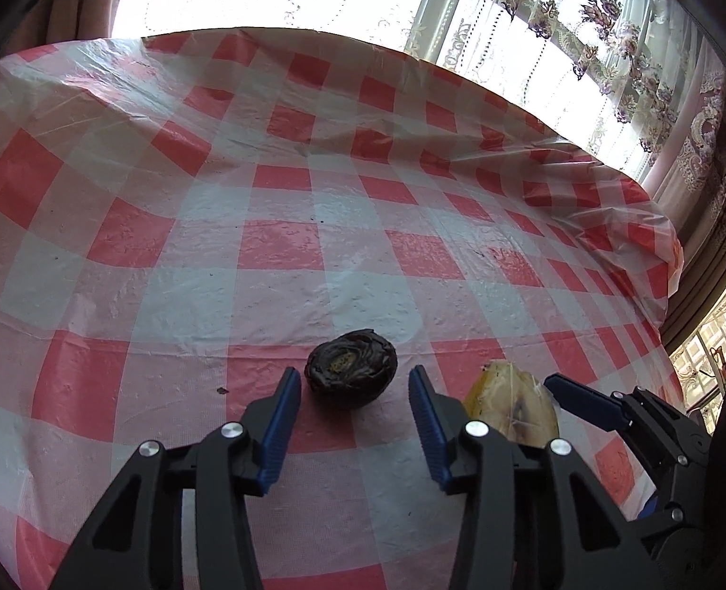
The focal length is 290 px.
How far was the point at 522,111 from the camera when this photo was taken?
44.1 centimetres

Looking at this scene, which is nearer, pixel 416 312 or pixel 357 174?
pixel 416 312

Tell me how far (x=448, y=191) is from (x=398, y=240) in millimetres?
174

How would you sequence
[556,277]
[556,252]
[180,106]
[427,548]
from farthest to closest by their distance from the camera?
[556,252] → [556,277] → [180,106] → [427,548]

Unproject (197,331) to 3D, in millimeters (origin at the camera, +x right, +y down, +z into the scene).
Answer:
(-85, 18, 132)

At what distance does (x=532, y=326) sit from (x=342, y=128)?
32.4 cm

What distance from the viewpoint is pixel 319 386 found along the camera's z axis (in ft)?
0.377

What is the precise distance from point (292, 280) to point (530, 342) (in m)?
0.178

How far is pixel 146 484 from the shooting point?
0.046m

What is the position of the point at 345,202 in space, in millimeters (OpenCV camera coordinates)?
(-15, -84, 257)

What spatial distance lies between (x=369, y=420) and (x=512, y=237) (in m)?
0.290

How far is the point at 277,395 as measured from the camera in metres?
0.095

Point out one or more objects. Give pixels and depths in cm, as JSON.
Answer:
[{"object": "red-and-white checked tablecloth", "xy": [311, 237], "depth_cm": 20.7}]

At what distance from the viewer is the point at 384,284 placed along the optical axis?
19.3 centimetres

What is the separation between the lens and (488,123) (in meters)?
0.435

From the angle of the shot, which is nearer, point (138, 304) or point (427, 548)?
point (427, 548)

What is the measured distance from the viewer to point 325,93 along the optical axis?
0.339 meters

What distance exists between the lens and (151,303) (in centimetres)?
13.3
